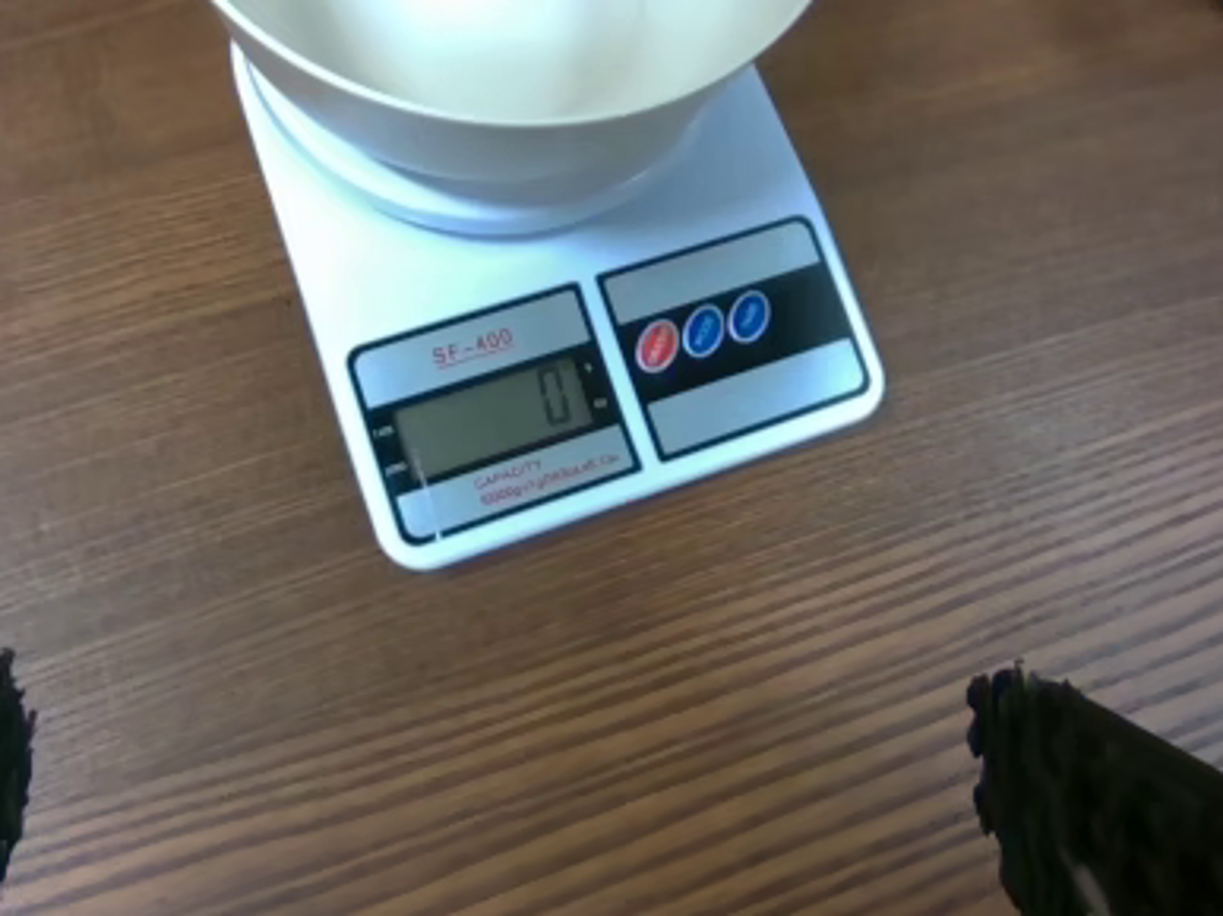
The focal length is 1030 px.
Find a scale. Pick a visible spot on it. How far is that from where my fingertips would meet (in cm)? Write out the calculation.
Where the fingertips would meet: at (516, 725), depth ~ 9.5 cm
Scale: at (583, 349), depth ~ 28.5 cm
Forward = object depth - fingertip depth = 28.5 - 9.5 = 19.0 cm
Right of the fingertips ~ 1.6 cm
Down from the fingertips ~ -3.7 cm
Distance = sqrt(forward**2 + right**2 + down**2) = sqrt(19.0**2 + 1.6**2 + (-3.7)**2) = 19.4 cm
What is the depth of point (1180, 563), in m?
0.31
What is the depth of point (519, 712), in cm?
27.7
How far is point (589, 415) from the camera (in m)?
0.28
